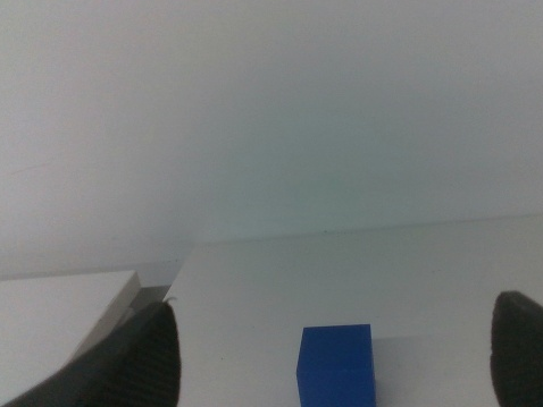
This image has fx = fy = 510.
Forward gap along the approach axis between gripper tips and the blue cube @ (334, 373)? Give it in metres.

0.17 m forward.

